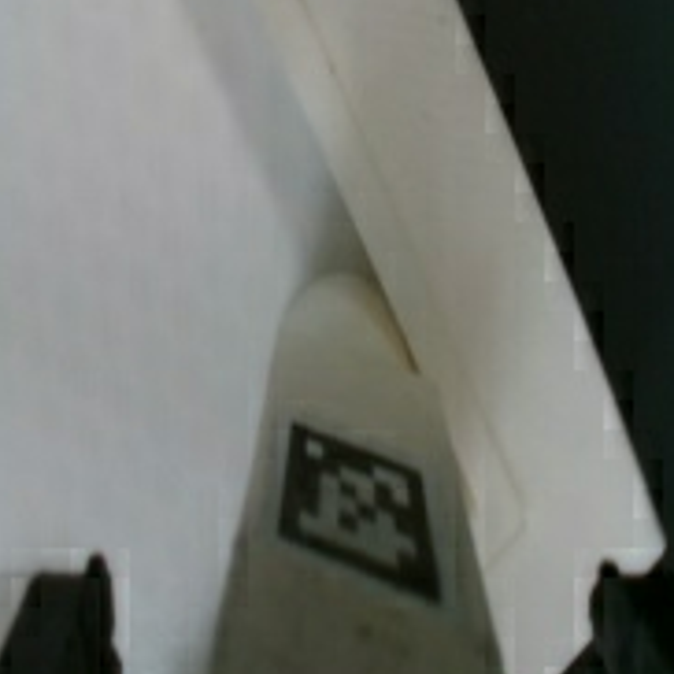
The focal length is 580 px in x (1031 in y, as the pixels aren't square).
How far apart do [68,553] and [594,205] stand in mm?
140

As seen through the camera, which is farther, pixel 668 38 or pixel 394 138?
pixel 668 38

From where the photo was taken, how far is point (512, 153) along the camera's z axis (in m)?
0.108

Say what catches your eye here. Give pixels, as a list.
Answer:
- leg (364, 509)

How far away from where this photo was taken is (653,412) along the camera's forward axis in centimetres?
14.7

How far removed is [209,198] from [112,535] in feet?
0.188

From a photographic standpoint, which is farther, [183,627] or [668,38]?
[183,627]

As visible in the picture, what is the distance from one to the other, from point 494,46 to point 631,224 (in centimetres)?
4.0

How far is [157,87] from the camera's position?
132 millimetres

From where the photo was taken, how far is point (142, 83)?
13.2 centimetres

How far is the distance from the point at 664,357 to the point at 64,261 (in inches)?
5.71

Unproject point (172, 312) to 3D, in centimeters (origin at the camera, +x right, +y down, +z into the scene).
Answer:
(-4.0, -0.3, 14.2)

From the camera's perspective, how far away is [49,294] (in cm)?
14.1

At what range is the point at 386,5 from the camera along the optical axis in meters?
0.104

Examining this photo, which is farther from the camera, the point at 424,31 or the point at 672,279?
the point at 672,279

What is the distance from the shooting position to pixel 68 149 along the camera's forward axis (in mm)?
135

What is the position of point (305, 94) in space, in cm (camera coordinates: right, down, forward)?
(-0.6, -2.5, 10.6)

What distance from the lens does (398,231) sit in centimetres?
11.0
